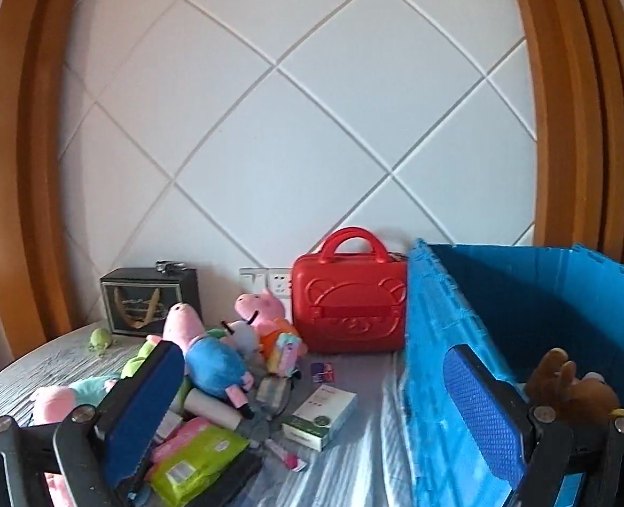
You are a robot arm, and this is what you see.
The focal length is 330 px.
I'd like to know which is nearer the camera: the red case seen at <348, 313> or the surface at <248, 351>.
surface at <248, 351>
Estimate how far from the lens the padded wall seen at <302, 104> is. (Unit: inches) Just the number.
31.2
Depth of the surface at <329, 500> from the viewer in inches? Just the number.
14.6
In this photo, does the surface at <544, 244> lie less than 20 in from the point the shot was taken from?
nope
